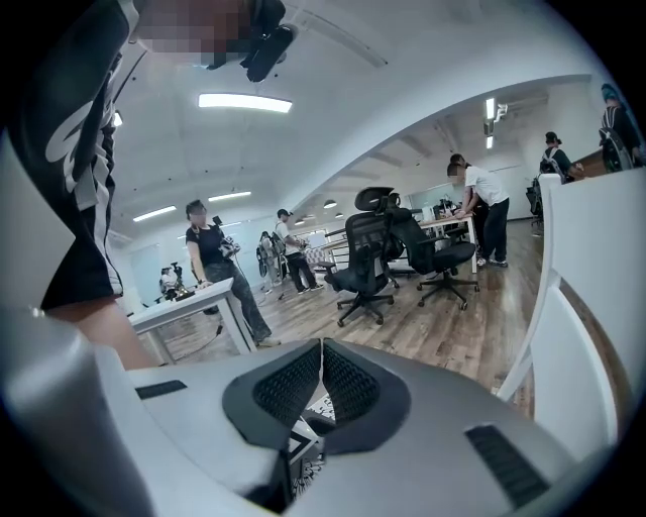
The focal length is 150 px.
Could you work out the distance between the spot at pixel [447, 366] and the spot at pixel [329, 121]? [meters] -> 3.936 m.
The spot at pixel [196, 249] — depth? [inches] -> 41.7 in.
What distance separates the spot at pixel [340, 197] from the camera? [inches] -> 215.6 in.
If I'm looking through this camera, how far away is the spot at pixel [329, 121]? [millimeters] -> 2429 mm.
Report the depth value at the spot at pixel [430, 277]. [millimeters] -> 1846 mm.
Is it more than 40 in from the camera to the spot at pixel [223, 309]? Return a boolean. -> False
